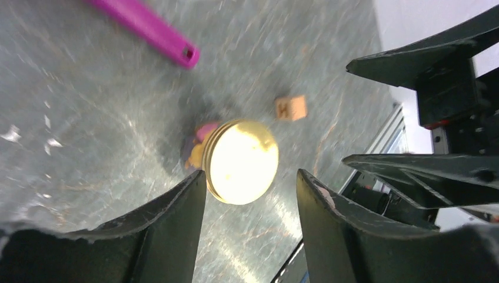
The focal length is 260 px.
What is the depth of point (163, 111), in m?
0.256
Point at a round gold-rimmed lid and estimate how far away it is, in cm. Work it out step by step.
Position in the image: (241, 150)
Opposite edges: (240, 119), (240, 204)
Span in the image = 204 - 119 = 85 px
Physical span: about 8.1 cm
Distance from the camera = focal length * physical span / span in the image = 260 * 8.1 / 85 = 24.8 cm
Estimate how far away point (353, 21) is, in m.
0.473
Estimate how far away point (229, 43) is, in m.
0.299
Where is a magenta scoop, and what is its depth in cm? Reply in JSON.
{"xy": [129, 11], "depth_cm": 19.5}
